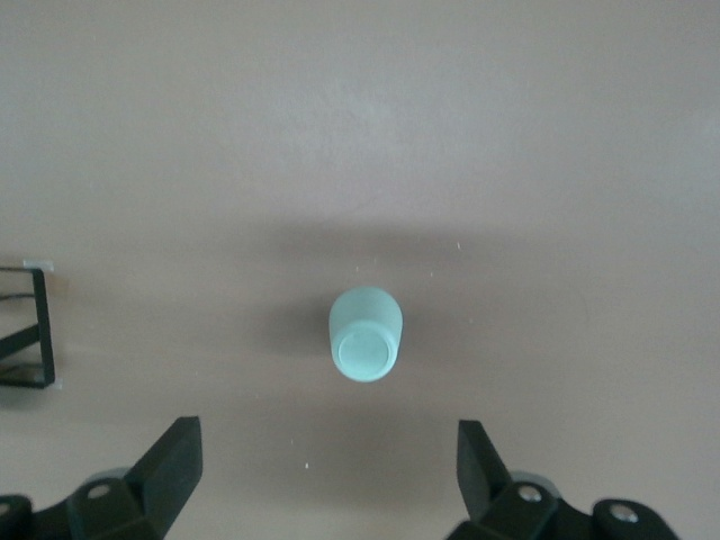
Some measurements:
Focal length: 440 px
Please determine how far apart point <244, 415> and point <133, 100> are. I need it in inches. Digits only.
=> 13.5
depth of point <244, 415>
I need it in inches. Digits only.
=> 19.0
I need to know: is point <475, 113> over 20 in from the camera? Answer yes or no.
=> no
